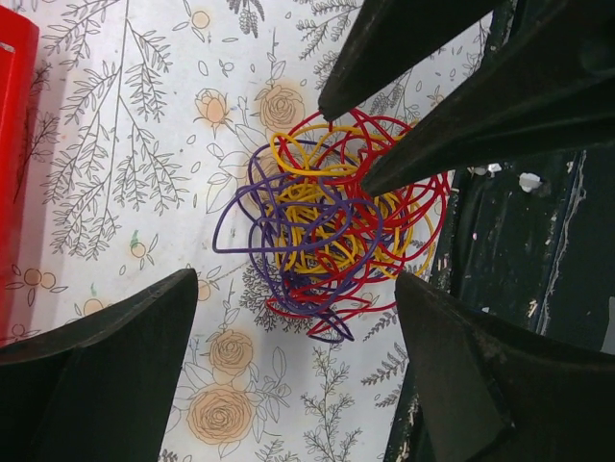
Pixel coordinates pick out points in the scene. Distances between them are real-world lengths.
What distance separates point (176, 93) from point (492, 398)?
0.20 metres

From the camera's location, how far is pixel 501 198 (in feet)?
0.81

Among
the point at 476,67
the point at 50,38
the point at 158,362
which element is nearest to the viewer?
the point at 158,362

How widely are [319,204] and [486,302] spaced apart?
14.7cm

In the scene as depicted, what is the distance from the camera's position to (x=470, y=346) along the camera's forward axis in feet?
0.28

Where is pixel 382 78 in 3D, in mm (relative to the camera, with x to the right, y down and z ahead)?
(29, -54, 131)

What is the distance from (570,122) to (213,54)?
0.18m

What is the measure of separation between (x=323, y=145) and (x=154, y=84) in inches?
3.91

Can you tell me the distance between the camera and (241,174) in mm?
218

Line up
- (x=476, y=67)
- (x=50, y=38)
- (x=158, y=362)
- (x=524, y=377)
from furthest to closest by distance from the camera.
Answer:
(x=476, y=67) > (x=50, y=38) > (x=158, y=362) > (x=524, y=377)

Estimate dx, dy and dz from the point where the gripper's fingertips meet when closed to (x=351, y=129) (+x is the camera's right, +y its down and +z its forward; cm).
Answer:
(2.8, -7.3, 4.9)

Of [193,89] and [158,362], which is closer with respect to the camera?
[158,362]

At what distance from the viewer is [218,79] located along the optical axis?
0.21 m

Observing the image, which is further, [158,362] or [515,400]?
[158,362]

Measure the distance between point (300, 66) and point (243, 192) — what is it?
0.259 ft

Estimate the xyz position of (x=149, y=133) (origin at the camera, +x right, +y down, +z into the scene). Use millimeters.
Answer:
(-83, -56, 208)

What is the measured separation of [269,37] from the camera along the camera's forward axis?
8.32 inches

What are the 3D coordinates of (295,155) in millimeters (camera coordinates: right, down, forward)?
(-3, -46, 221)

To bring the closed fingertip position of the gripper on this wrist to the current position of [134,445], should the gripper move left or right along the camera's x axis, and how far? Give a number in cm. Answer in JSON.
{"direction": "left", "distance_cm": 4.0}

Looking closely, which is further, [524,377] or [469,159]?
[469,159]

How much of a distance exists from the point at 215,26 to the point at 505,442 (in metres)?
0.22

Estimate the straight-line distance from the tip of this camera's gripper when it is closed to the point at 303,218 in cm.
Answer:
5.2

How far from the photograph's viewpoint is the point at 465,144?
0.10 metres

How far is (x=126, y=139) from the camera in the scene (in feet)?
0.68

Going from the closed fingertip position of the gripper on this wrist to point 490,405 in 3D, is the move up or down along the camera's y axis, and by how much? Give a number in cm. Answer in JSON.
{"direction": "down", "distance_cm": 1.7}

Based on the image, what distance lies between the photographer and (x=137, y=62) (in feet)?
0.67

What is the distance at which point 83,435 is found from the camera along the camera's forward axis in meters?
0.07
